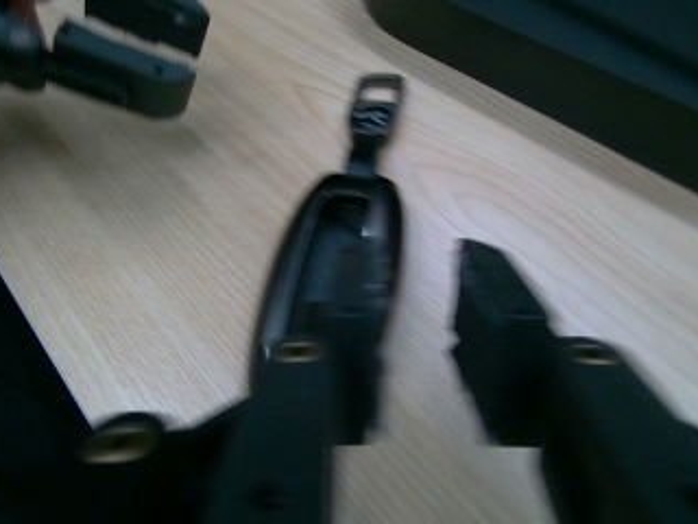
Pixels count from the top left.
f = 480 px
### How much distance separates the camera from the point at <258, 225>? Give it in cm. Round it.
18 centimeters

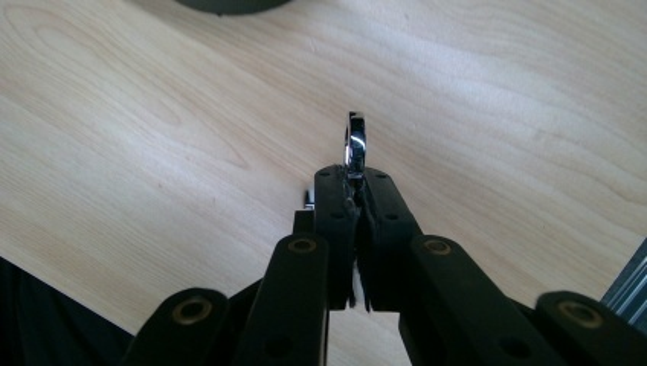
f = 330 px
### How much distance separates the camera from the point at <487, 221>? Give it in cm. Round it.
20 centimeters

